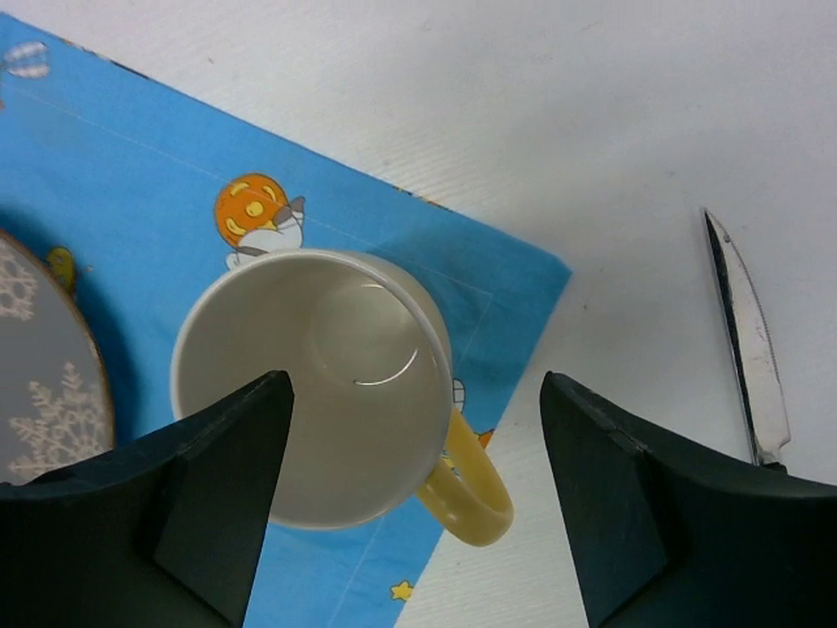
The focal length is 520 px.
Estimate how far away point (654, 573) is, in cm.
7.7
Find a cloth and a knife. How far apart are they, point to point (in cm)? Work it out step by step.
Cloth: at (161, 190), depth: about 23.8 cm
Knife: at (760, 386), depth: about 22.9 cm
Gap across the image: about 28.7 cm
Depth gap = 23.8 - 22.9 = 0.9 cm
Distance = sqrt(gap across the image^2 + depth gap^2) = sqrt(28.7^2 + 0.9^2) = 28.7 cm
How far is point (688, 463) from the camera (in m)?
0.08
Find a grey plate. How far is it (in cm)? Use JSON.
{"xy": [56, 408], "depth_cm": 24.7}
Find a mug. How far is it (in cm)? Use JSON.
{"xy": [356, 332], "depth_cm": 23.8}
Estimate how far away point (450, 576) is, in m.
0.25
